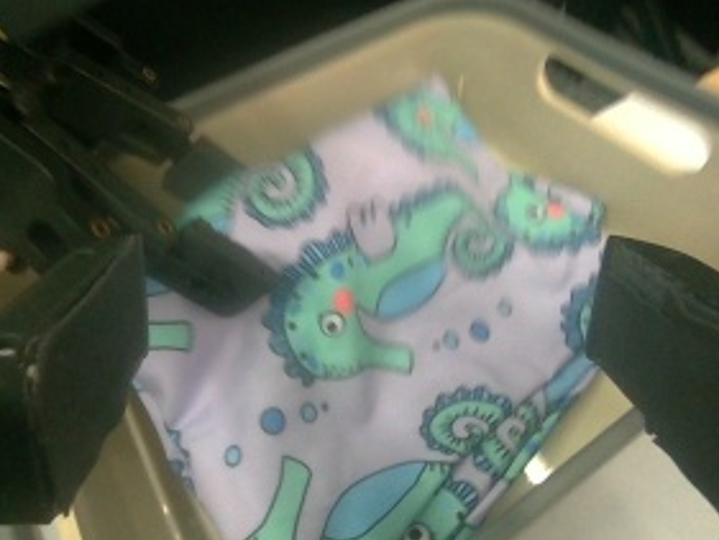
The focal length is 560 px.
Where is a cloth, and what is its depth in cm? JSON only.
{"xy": [354, 405], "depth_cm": 19.4}
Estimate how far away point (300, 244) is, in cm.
21.5
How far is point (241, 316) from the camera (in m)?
0.201
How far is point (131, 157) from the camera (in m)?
0.208
